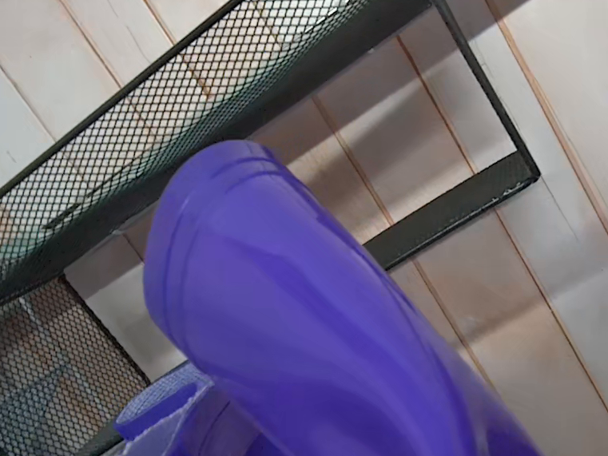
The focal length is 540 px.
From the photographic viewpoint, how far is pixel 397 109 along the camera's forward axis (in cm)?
38.2

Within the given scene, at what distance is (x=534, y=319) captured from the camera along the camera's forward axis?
378 mm

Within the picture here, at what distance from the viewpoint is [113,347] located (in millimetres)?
439

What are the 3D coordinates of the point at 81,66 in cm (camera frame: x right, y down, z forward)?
(-14.8, -10.8, 45.4)

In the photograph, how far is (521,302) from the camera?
37.8cm

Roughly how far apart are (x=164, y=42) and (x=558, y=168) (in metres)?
0.29

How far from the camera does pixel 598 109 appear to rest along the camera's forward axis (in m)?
0.33

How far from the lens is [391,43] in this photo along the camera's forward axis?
0.37 metres

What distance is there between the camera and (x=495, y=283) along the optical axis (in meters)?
0.38

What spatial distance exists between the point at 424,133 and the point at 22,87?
0.29 m

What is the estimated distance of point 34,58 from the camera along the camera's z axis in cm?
46.3

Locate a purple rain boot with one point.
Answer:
[296,326]

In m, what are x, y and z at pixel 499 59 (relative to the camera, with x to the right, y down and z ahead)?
(0.133, -0.109, 0.349)

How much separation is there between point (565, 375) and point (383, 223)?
18.0 cm

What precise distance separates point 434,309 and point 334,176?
0.394 ft
